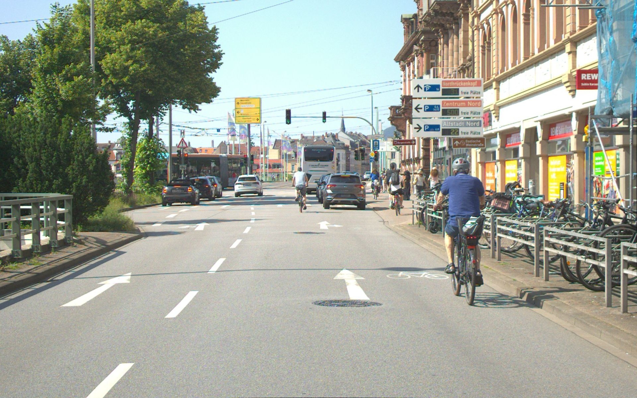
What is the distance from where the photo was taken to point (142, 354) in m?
10.2

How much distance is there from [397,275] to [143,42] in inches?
1604

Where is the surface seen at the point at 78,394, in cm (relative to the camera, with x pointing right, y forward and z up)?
(-176, 840, -147)

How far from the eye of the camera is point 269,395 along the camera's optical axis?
810 centimetres

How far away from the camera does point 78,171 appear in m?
30.0

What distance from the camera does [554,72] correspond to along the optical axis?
36.2 m

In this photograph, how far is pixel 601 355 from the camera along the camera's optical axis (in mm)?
10141

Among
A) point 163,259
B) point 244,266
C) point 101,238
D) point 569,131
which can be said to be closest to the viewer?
point 244,266

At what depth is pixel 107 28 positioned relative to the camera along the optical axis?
56.7m

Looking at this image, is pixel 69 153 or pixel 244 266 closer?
pixel 244 266

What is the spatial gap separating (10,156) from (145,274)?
1318 centimetres

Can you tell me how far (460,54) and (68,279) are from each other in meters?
42.9

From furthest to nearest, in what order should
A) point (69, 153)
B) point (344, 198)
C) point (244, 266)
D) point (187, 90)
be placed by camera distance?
point (187, 90) → point (344, 198) → point (69, 153) → point (244, 266)

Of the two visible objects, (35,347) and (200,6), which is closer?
(35,347)

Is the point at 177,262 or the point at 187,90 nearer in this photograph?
the point at 177,262

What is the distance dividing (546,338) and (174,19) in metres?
47.9

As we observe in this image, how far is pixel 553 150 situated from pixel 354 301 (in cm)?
2387

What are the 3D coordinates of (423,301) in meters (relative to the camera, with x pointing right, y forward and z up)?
(1.34, 14.14, -1.32)

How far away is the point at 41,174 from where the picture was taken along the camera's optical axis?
29886 millimetres

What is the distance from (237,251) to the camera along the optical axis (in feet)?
75.8

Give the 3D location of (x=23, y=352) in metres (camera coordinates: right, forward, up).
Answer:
(-2.73, 10.58, -1.46)

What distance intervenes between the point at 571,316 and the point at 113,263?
11.1 meters

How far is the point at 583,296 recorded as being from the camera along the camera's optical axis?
13.7 meters
